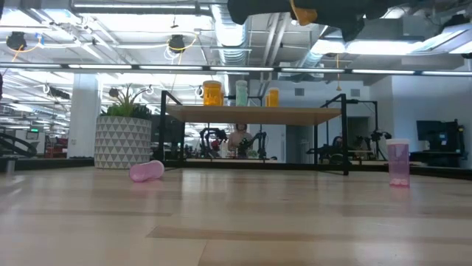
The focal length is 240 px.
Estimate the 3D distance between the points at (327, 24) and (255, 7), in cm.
10.2
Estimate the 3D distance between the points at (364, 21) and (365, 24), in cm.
0.3
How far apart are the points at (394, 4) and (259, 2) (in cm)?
16.5
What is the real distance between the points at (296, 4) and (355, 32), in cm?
10.9
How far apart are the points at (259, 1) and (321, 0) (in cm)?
10.6
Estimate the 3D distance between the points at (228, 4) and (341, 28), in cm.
16.9
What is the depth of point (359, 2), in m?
0.249
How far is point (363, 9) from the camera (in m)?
0.293
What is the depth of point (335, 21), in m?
0.299
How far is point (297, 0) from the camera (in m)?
0.272
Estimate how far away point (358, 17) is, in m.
0.314
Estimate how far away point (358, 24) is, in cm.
33.1
